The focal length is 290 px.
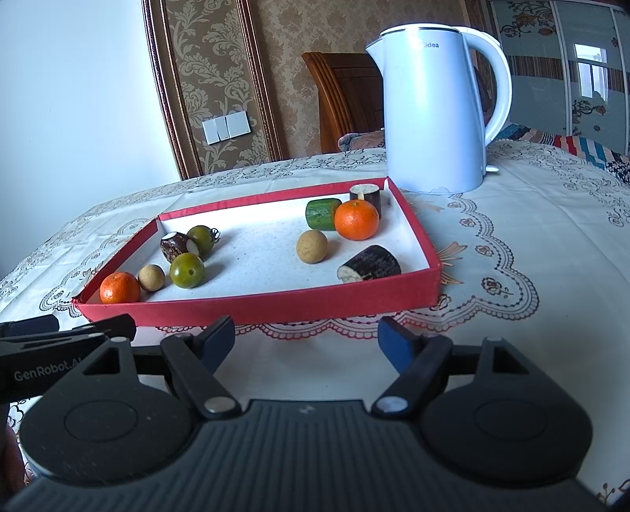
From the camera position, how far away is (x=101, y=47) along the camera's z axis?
68.7 cm

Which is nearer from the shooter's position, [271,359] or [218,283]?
[271,359]

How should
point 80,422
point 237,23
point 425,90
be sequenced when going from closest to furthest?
point 80,422
point 425,90
point 237,23

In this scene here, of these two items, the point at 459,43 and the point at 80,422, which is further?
the point at 459,43

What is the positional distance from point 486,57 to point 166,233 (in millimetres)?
535

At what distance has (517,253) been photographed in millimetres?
218

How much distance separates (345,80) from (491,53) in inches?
40.49

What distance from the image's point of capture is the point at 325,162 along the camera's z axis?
0.592 meters

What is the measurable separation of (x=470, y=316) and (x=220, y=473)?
186 millimetres

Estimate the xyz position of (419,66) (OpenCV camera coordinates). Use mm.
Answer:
(148, -234, 305)

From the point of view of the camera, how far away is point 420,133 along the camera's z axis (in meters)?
0.347

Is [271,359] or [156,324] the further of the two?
[156,324]

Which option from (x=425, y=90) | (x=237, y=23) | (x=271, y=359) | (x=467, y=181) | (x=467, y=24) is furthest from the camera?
(x=467, y=24)

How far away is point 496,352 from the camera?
69mm

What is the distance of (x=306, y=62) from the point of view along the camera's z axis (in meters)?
1.128

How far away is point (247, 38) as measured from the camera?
92.7 cm

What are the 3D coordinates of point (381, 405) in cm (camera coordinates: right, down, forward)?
(1.7, 3.4, 5.7)

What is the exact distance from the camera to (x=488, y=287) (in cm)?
19.3

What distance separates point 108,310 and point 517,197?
483mm

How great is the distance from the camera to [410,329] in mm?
180

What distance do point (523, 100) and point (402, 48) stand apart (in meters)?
3.474

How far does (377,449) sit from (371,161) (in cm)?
56.3

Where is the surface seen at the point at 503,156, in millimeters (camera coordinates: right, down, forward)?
(401, -186, 473)
